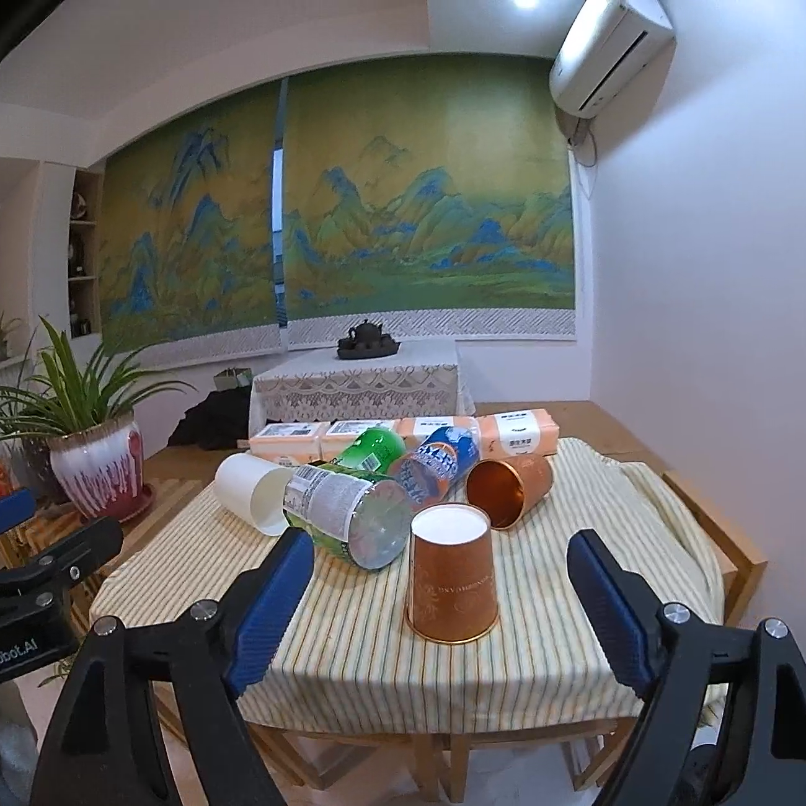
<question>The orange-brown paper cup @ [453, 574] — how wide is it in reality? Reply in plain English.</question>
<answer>Something like 5.7cm.</answer>
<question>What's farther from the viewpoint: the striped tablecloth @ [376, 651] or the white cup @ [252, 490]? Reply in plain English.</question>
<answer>That's the white cup.</answer>
